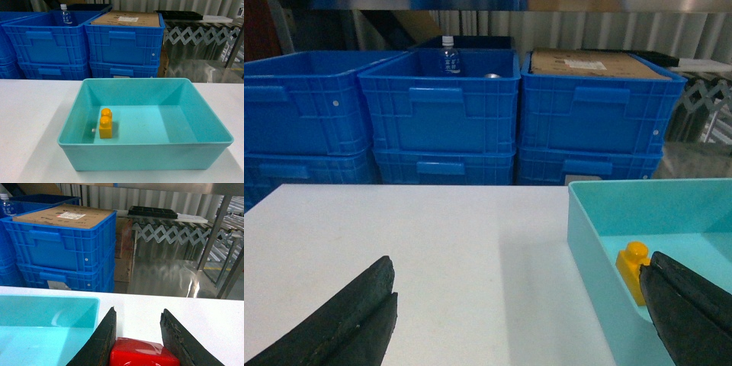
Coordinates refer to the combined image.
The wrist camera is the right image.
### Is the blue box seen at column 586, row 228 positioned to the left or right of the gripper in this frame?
right

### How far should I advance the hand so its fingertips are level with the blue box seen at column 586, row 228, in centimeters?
22.6 cm

